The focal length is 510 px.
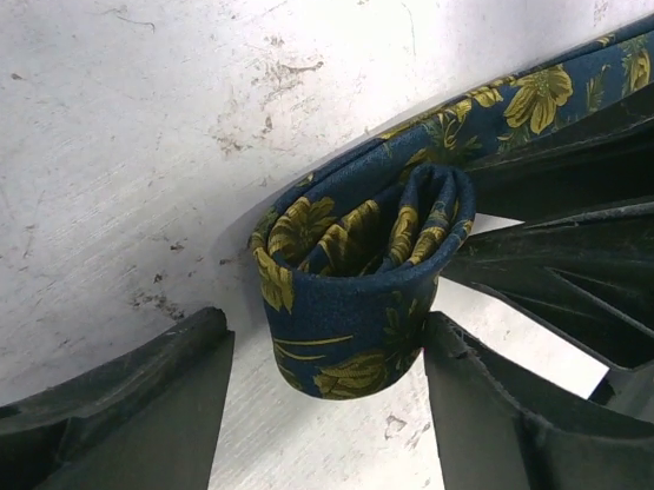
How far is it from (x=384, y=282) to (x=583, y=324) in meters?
0.091

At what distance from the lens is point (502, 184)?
182mm

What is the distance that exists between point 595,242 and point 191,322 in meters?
0.114

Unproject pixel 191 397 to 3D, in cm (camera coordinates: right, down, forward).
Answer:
(-2.9, 3.3, 10.9)

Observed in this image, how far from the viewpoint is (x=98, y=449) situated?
0.070 metres

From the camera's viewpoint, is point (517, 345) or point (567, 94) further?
point (517, 345)

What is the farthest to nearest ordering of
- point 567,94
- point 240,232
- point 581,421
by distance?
point 567,94 → point 240,232 → point 581,421

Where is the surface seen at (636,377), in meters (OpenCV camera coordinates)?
(0.260, 0.111, 0.414)

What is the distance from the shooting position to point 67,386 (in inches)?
3.48

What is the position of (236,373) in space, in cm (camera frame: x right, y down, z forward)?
(-2.9, 4.1, 16.2)

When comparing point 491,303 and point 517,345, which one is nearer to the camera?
point 491,303

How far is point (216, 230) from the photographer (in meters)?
0.147

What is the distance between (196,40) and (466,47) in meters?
0.109

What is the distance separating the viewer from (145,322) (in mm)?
140

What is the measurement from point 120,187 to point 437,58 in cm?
12.1

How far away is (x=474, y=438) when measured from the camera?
0.086 meters

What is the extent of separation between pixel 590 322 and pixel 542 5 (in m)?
0.137

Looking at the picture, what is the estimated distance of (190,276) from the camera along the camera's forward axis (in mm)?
145

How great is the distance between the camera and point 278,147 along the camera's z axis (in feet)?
0.504

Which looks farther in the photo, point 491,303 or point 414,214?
point 491,303

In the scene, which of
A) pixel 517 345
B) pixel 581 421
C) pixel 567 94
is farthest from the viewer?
pixel 517 345

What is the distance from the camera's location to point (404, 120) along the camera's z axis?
182mm

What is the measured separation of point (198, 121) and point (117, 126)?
21mm
